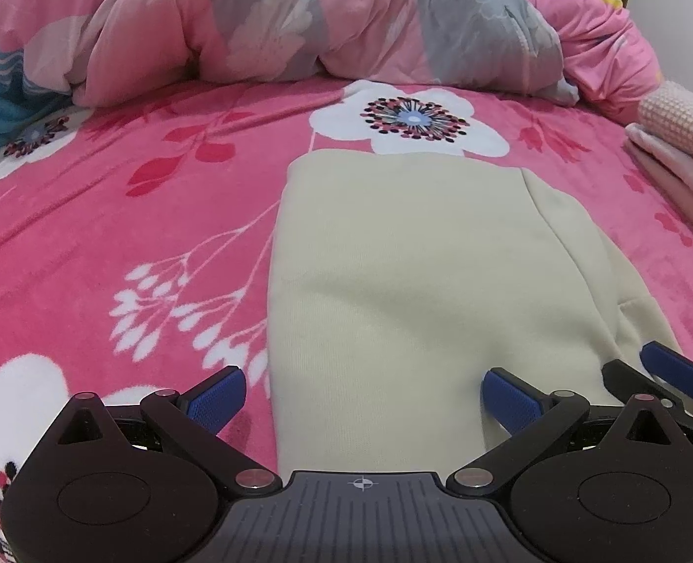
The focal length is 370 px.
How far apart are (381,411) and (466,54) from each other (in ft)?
1.747

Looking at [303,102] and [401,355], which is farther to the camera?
[303,102]

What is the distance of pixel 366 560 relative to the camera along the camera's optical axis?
42 mm

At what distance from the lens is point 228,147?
35.5 cm

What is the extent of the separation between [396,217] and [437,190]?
0.136 ft

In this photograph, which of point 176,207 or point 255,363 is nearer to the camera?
point 255,363

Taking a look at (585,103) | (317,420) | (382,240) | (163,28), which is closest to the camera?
(317,420)

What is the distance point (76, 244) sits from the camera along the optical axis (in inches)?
9.41

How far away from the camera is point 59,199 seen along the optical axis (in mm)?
282

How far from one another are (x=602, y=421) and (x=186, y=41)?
527 millimetres

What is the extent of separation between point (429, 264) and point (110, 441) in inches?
5.61

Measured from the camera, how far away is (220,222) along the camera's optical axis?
0.267 metres

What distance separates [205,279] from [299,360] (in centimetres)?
11.1

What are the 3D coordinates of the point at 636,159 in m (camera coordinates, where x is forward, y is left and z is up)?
(0.451, -0.476, 0.207)

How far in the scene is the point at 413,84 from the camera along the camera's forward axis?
49.7 cm

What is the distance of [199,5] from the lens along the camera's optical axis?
0.309 m

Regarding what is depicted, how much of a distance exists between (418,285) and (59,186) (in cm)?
38.2

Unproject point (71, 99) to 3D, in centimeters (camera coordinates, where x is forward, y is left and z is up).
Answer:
(41.6, 44.3, 29.0)

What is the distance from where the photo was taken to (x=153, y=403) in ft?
0.285

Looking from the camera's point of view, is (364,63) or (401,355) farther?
(364,63)

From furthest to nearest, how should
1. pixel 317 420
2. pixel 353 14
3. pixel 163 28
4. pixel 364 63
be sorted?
pixel 364 63 → pixel 353 14 → pixel 163 28 → pixel 317 420

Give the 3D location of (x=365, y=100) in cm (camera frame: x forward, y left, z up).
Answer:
(45.1, -2.3, 24.0)

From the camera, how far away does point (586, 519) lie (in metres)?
0.042
